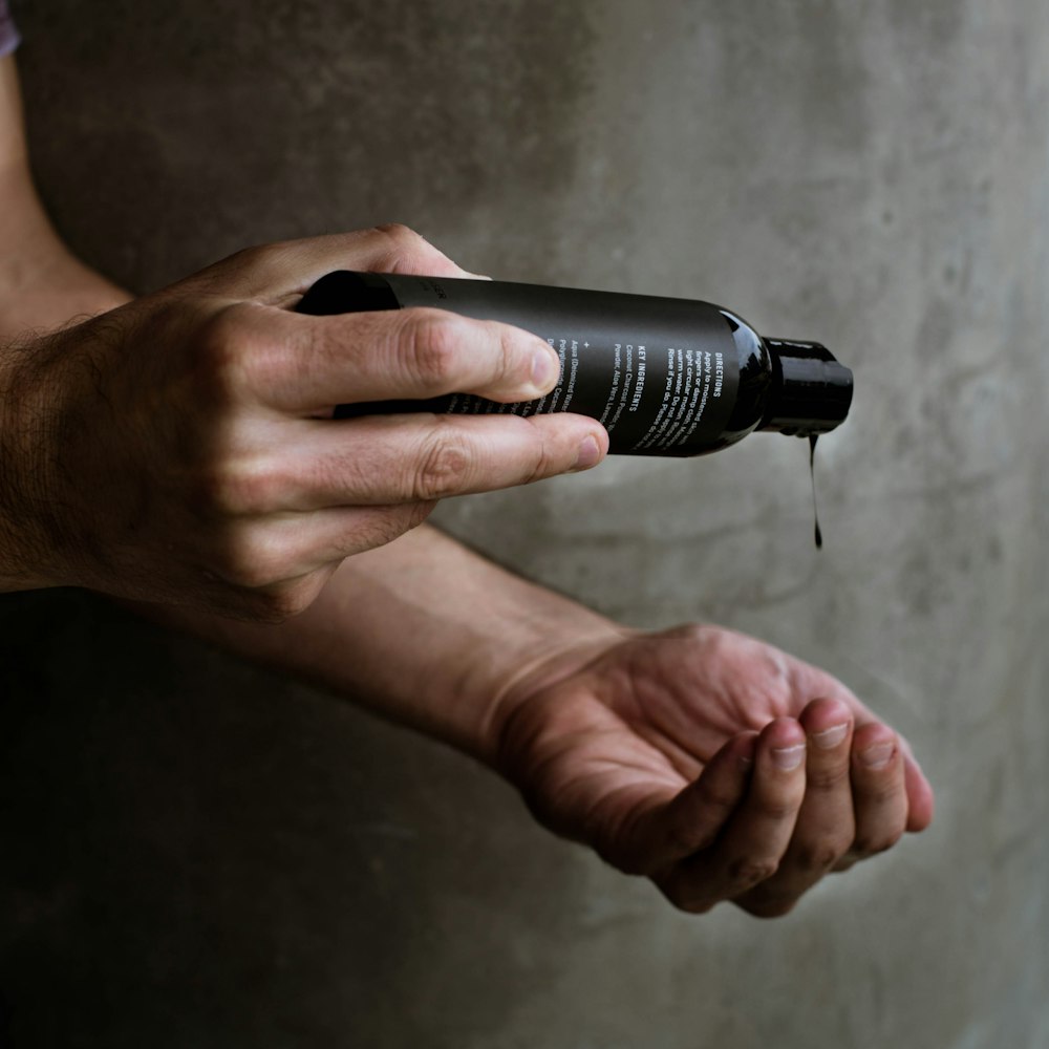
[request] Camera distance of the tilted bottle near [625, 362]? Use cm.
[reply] 44.8
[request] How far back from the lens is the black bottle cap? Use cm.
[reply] 50.8
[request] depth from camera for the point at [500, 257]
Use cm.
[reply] 72.0
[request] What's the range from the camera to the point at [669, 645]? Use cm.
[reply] 64.4
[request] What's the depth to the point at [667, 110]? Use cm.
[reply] 72.4
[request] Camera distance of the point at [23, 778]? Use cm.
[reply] 74.7
